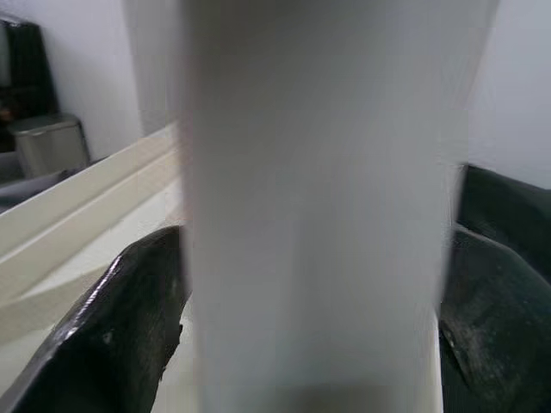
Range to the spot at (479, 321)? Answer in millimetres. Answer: 66 millimetres
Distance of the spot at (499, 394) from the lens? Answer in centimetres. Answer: 6.2 centimetres
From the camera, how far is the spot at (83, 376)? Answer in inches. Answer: 2.1 inches
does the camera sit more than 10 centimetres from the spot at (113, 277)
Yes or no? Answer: no
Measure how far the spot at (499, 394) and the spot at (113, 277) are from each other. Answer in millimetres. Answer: 73 millimetres
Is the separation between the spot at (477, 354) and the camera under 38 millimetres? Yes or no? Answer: no
